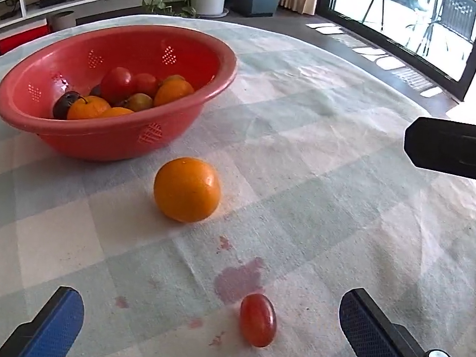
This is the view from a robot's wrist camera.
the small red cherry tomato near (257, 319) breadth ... 1.9 cm.
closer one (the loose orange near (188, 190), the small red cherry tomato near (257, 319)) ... The small red cherry tomato.
